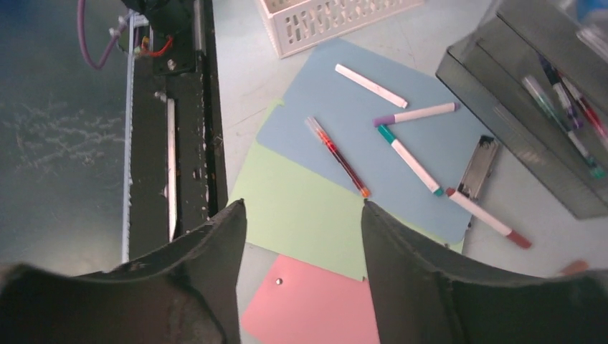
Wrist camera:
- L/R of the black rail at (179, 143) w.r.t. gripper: left
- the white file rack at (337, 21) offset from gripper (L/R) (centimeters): right: 5.0
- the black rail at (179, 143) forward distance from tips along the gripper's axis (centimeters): 24.9
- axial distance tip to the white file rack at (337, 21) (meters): 0.398
